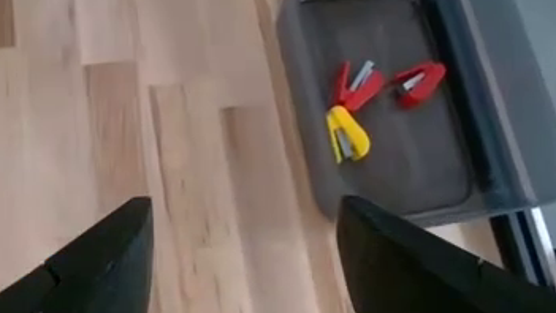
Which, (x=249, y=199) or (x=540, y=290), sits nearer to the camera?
(x=540, y=290)

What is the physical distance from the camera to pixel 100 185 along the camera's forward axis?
329mm

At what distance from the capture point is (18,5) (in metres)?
0.340

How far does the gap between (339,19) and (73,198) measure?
239mm

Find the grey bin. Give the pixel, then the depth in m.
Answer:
[411, 81], 0.388 m

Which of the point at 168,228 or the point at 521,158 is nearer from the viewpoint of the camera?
the point at 168,228

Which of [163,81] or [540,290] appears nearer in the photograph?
[540,290]

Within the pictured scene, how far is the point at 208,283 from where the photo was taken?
1.099 ft

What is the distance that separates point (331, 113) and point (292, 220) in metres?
0.079

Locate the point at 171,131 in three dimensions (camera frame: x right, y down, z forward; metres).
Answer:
(-0.074, -0.017, 0.351)

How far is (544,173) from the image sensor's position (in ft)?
1.119

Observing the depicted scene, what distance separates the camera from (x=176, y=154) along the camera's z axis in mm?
348

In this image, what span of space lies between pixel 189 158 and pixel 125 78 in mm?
73

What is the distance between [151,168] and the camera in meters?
0.341

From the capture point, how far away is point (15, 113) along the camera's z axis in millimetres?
324

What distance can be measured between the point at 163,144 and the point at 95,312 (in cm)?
28.8

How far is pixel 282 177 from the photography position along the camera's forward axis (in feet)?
1.197

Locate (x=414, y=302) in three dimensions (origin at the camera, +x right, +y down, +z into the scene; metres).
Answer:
(0.019, 0.021, 0.080)
